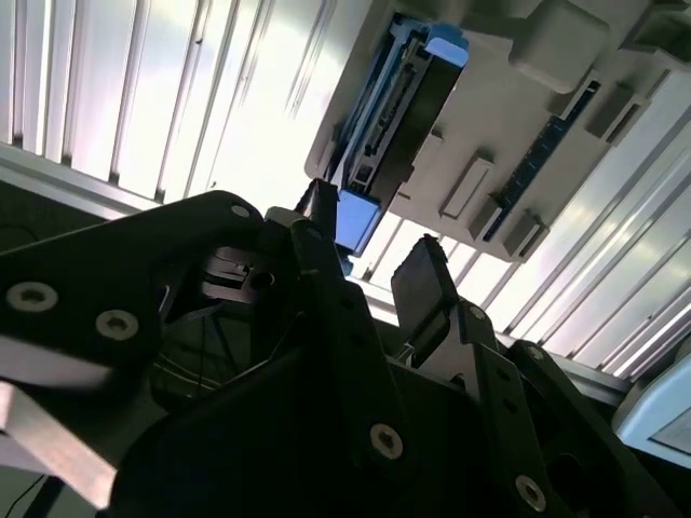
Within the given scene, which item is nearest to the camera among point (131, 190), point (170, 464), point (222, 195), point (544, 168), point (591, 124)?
point (170, 464)

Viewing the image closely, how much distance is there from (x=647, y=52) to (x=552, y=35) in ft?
0.494

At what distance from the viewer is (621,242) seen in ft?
1.251

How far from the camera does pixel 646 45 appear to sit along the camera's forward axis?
27.0cm

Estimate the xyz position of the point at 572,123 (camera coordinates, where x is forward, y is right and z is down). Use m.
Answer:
(0.295, 0.159, -0.093)

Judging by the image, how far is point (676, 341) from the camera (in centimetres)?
43.5

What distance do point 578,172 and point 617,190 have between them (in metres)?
0.045

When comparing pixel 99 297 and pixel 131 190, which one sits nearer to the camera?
pixel 99 297

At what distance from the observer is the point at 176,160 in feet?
1.165

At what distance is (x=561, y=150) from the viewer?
0.331m

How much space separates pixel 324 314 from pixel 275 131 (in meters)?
0.285

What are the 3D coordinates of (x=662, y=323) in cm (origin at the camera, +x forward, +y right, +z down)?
(42.6, 32.1, 6.7)

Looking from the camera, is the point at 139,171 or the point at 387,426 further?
the point at 139,171

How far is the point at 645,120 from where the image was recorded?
0.326 metres

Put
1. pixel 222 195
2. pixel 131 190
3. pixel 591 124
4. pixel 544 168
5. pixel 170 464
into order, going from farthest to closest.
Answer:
pixel 131 190, pixel 544 168, pixel 591 124, pixel 222 195, pixel 170 464

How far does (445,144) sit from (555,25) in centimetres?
16.2

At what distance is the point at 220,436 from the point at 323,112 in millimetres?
302

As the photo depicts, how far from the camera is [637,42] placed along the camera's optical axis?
278 millimetres

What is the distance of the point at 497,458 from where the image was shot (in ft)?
0.229

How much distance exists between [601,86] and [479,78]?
8.7 cm

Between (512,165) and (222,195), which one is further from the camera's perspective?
(512,165)

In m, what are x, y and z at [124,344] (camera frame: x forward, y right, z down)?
(0.062, -0.032, 0.013)

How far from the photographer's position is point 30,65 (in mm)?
320
